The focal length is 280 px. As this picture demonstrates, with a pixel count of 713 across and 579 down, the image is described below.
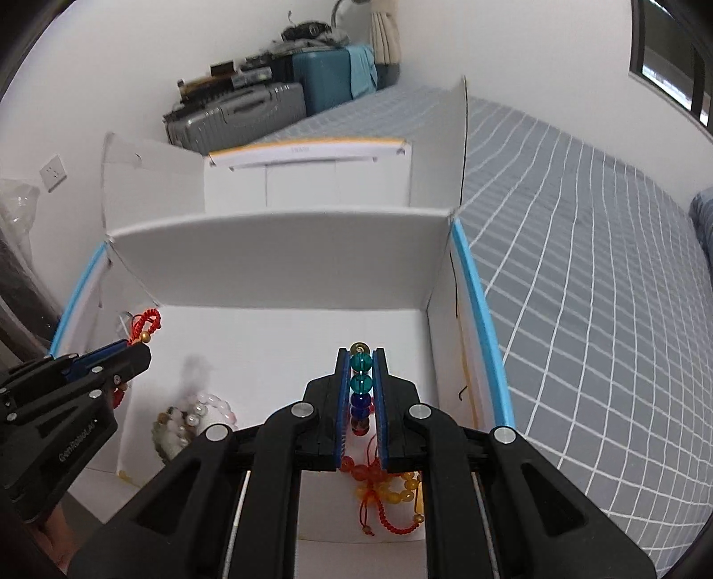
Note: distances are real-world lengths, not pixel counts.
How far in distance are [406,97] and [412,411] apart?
111.1 centimetres

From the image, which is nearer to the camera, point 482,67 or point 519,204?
point 519,204

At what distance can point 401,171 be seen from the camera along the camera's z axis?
15.38 inches

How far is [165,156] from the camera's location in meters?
0.27

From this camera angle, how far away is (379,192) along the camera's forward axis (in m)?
0.40

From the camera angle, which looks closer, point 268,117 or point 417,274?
point 417,274

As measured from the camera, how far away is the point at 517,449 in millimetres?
54

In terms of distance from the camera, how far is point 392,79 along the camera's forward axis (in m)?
1.01

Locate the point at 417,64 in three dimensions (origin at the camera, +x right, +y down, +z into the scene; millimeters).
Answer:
(236, -992, 890)

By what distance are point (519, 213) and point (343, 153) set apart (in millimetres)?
326

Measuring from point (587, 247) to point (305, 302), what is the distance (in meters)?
0.49

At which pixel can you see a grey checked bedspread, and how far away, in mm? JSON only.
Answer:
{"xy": [579, 267], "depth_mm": 340}

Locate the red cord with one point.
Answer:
[147,323]

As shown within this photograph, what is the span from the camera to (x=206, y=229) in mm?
195

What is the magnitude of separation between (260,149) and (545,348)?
0.48 metres

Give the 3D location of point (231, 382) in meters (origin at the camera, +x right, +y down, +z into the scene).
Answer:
(-0.126, 0.088, 0.228)

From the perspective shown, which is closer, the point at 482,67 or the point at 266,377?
the point at 266,377

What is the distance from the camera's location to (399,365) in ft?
0.80

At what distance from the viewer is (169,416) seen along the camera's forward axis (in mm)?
195
